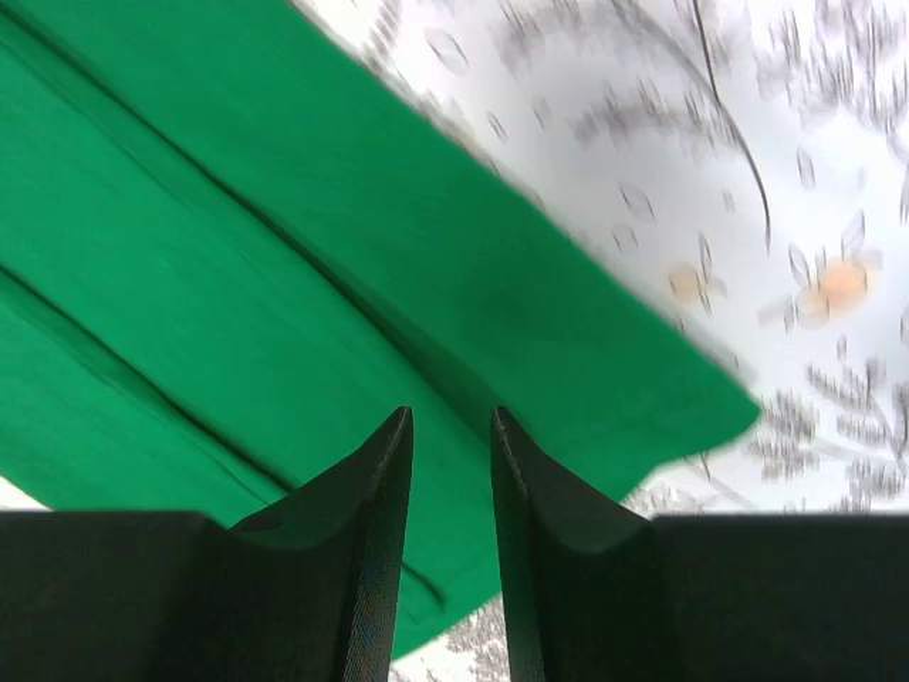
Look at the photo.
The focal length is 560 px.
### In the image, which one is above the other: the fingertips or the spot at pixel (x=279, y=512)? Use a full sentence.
In the image, the fingertips are above the spot at pixel (x=279, y=512).

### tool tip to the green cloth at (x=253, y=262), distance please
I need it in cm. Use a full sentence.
From the end effector fingertips to the green cloth at (x=253, y=262) it is 9.1 cm.

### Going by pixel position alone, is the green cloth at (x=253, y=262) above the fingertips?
Yes.

